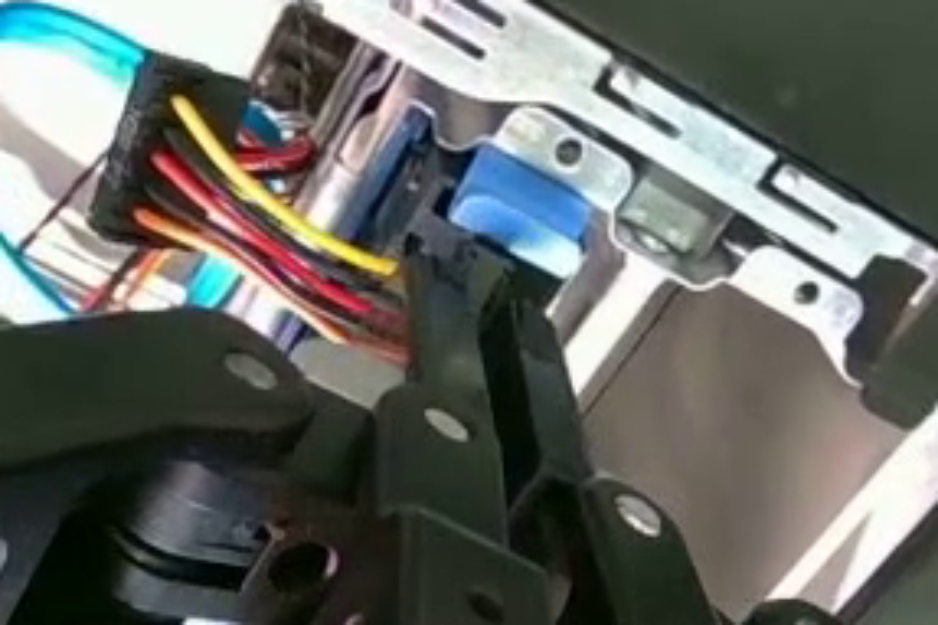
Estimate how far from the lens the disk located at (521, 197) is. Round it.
16 centimeters

